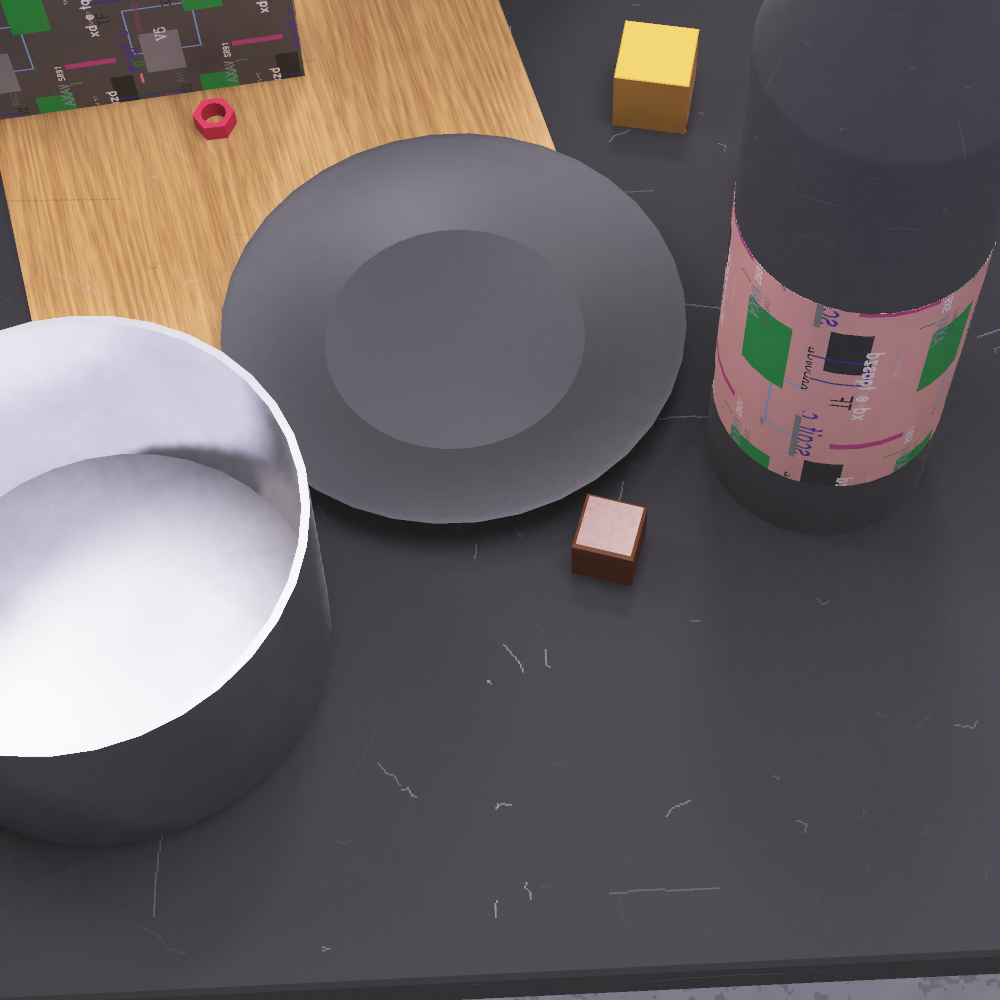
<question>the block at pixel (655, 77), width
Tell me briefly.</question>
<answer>My estimate is 3.4 centimetres.</answer>
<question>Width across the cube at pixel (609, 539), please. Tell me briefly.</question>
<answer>About 2.5 centimetres, judging by the image.</answer>
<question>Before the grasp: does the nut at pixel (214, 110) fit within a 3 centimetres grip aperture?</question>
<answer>yes</answer>
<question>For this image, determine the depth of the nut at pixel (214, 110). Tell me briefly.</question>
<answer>Approximately 88.6 centimetres.</answer>
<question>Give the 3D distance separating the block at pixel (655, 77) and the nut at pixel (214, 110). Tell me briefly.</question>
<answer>Somewhere around 19.5 centimetres.</answer>
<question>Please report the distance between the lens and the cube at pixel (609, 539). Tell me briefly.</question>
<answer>Estimated at 75.9 centimetres.</answer>
